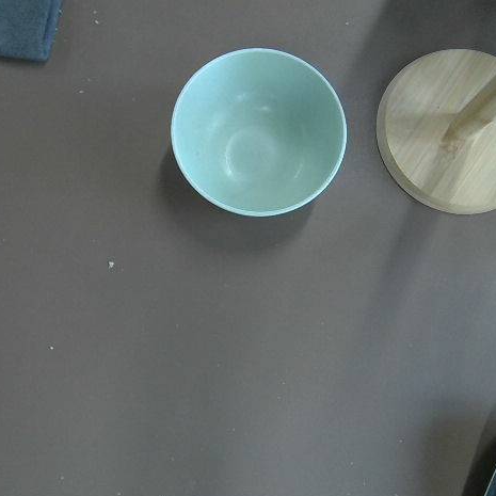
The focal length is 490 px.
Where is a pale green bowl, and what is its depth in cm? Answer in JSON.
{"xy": [258, 125], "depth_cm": 42.1}
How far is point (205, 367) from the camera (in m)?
0.40
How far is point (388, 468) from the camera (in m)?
0.40
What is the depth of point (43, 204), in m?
0.42
